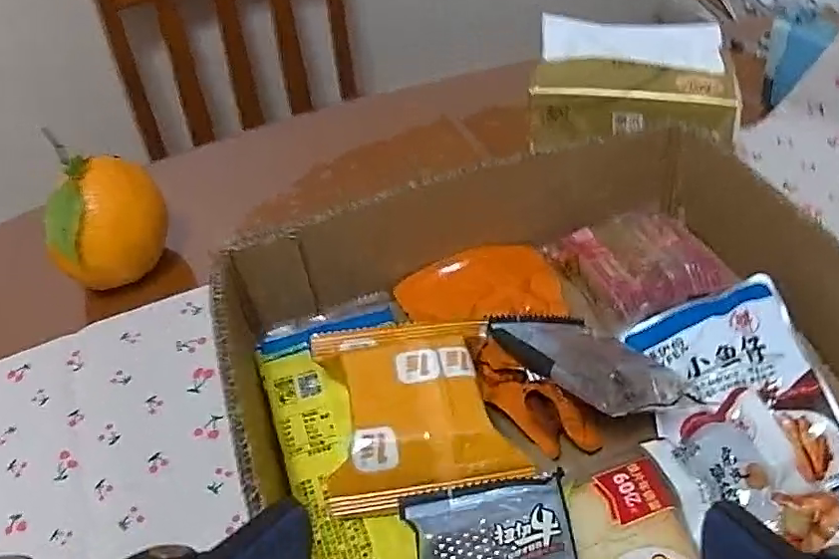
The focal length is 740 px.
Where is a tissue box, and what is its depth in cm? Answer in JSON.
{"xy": [584, 100], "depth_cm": 44.0}
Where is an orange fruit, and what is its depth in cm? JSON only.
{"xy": [108, 207], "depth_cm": 37.9}
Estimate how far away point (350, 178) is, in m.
0.49
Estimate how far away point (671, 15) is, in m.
1.25
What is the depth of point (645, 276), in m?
0.34
